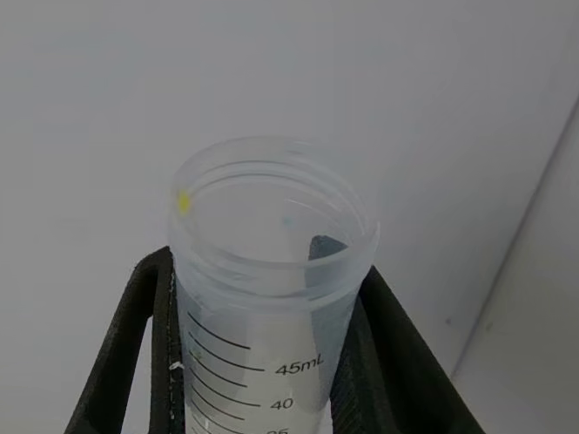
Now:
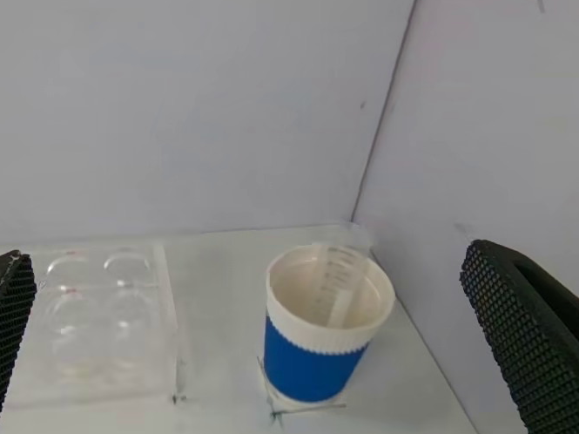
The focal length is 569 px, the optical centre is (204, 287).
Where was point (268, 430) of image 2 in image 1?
out of view
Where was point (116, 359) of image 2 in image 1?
out of view
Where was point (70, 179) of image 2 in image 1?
[57, 397]
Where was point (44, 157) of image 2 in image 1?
[24, 376]
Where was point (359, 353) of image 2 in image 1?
out of view
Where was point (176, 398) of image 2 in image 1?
out of view
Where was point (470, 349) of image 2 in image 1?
out of view
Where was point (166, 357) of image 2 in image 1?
out of view
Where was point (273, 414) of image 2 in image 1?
out of view
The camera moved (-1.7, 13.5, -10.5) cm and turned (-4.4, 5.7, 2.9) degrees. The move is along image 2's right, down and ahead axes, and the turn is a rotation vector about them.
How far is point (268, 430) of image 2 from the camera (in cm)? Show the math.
In image 1: out of view, so can't triangulate
Depth ≈ 37.1 cm
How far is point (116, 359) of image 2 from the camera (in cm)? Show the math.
In image 1: out of view, so can't triangulate
Depth ≈ 38.9 cm
